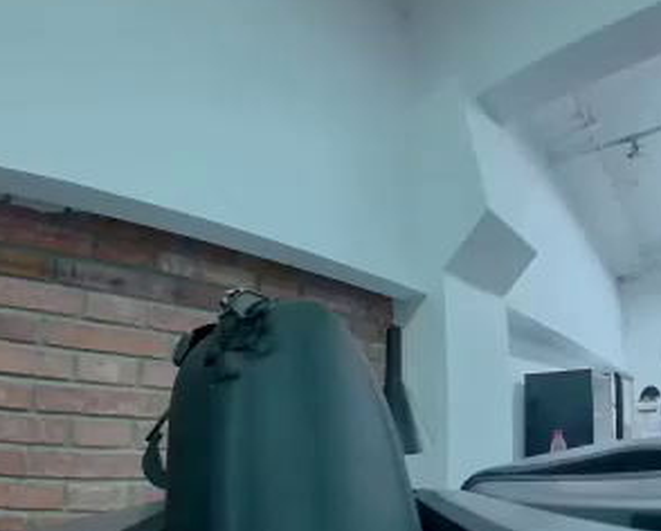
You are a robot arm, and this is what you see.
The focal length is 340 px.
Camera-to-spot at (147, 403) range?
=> Its depth is about 21.9 in.
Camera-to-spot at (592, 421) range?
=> Its depth is about 49.5 in.
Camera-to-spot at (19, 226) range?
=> Its depth is about 19.9 in.
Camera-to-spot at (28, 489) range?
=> Its depth is about 14.5 in.
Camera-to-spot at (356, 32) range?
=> Its depth is about 48.7 in.
